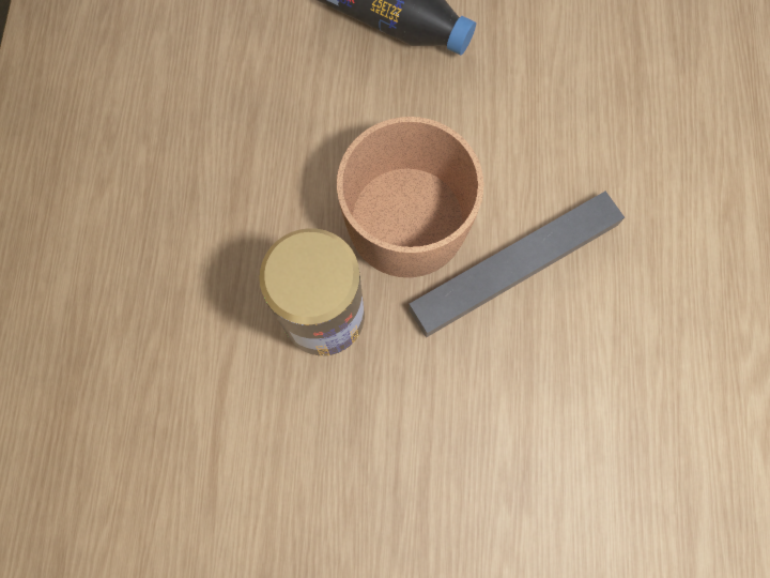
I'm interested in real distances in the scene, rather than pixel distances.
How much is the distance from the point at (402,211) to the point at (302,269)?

Approximately 162 millimeters.

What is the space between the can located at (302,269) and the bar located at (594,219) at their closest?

Approximately 36 millimeters.

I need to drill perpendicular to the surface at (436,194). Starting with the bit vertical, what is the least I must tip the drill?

Approximately 0°.

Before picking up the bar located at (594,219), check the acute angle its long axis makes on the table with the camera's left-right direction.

Approximately 31°.

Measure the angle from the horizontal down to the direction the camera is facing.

Approximately 74°.

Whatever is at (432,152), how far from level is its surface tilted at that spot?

Approximately 87°.

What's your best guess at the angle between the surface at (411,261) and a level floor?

Approximately 88°.

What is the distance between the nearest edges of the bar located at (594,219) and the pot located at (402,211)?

Approximately 15 millimeters.

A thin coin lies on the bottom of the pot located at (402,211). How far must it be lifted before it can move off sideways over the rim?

Approximately 75 millimeters.

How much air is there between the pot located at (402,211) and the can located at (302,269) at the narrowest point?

Approximately 20 millimeters.

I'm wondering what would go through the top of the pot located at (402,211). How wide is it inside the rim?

Approximately 100 millimeters.

